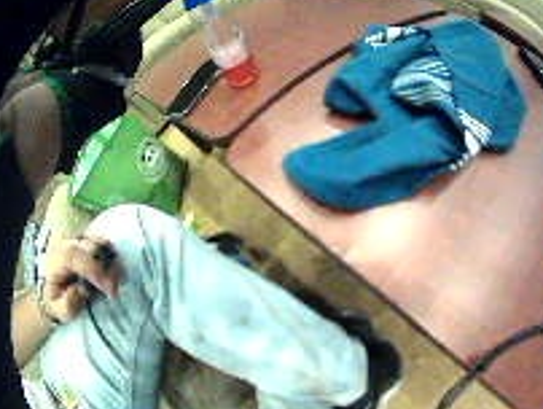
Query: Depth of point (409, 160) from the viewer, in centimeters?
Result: about 15.0 centimeters
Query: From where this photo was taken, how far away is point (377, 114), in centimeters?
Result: about 18.3 centimeters
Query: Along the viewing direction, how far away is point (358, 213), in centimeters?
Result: about 18.4 centimeters
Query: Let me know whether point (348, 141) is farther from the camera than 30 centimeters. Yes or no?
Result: no
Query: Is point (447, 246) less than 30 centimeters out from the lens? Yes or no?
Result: yes
